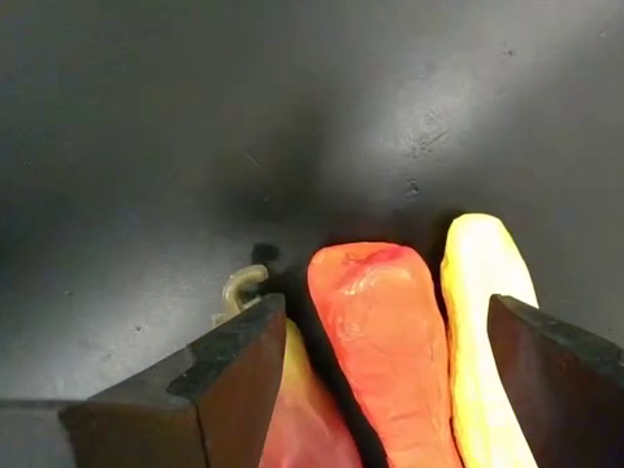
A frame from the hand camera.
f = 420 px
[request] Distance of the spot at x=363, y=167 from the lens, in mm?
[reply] 139 mm
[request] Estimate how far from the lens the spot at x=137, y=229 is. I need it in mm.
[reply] 145 mm
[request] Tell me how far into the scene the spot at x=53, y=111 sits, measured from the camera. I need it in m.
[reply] 0.137 m
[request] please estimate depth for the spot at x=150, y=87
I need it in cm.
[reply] 13.4 cm
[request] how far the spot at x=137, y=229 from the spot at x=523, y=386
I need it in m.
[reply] 0.123 m
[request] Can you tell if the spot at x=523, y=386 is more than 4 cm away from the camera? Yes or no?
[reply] yes
